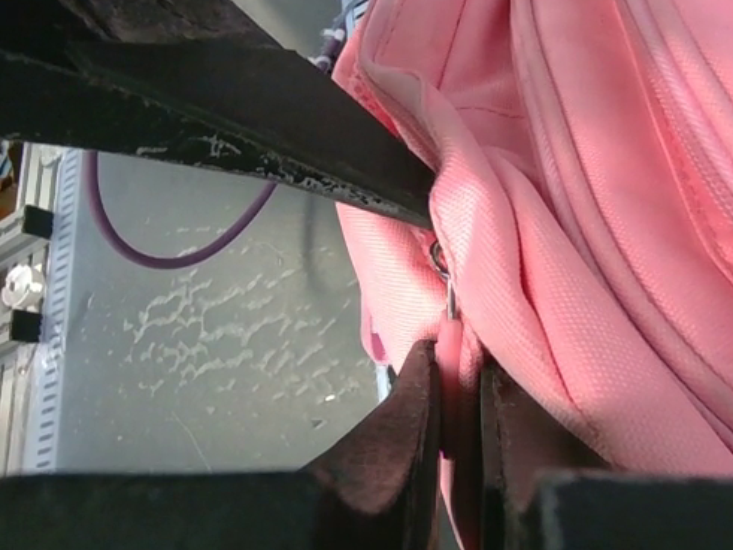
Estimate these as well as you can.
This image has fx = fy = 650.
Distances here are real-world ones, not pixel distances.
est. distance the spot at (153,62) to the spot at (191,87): 0.3 inches
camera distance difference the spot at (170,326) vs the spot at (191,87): 15.6 inches
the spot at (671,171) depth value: 4.6 inches
